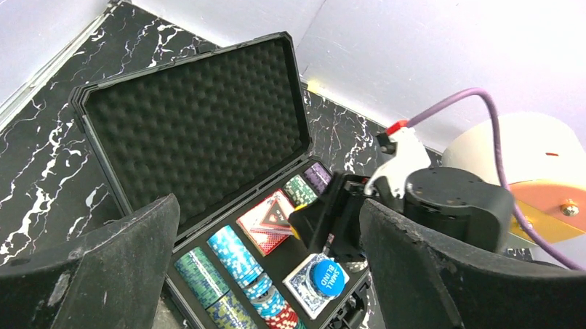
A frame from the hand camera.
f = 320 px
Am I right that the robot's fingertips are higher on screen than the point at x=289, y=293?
yes

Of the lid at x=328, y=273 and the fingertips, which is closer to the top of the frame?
the fingertips

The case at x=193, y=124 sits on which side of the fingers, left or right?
left

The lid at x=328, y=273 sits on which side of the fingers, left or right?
right

